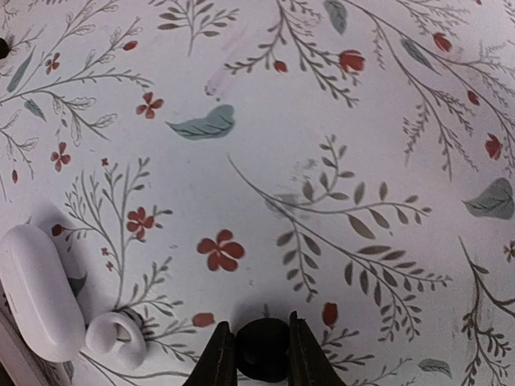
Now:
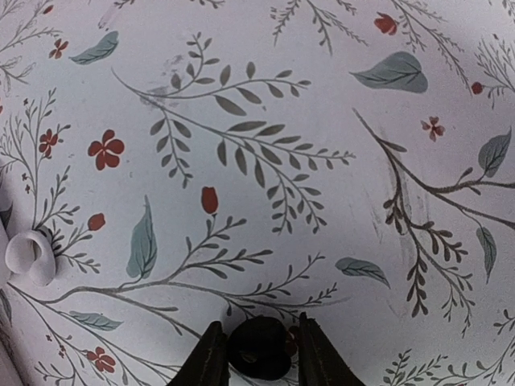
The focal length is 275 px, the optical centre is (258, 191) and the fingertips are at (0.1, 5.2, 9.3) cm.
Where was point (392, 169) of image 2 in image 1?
[475, 288]
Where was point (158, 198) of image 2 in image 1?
[278, 308]
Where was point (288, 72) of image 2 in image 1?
[414, 198]
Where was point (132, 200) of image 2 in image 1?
[249, 306]
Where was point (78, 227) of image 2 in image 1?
[179, 321]
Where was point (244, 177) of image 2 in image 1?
[364, 296]
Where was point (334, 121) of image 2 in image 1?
[443, 248]
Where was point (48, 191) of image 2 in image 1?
[140, 277]
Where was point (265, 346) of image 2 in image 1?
out of view
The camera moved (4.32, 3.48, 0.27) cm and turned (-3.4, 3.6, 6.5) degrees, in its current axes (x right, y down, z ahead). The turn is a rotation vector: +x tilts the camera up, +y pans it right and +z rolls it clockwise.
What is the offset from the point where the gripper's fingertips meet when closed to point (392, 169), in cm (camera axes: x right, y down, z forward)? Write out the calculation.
In image 1: (475, 288)
Lens distortion: too large to triangulate
Depth ~ 9.4 cm
Right of the camera ~ 5.0 cm
Down from the camera ~ -0.8 cm
Offset = (right, down, depth) - fingertips = (5.0, -0.8, 9.4) - (0.1, 5.2, 9.3) = (4.9, -6.0, 0.1) cm
If I closed now, would that point be between the fingertips? no
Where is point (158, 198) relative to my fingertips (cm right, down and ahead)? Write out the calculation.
In image 1: (278, 308)
Lens distortion: small
With the camera's turn undone = (278, 308) rotated by (3.4, -3.6, -6.5) degrees = (272, 287)
Shift in x = 272 - 158 = 114 px
Pixels from centre = 272 - 258 = 14 px
Depth = (focal length * move right - pixels from centre * move ahead) / shift = (275 * 4.32 - 14 * 0.27) / 114 = (1188 - 3.78) / 114 = 1184.22 / 114 = 10.4 cm
Right of the camera ~ -4.0 cm
Down from the camera ~ 0.3 cm
Offset = (right, down, depth) - fingertips = (-4.0, 0.3, 10.4) - (0.1, 5.2, 9.3) = (-4.1, -4.9, 1.1) cm
If I closed now, would that point be between the fingertips? no
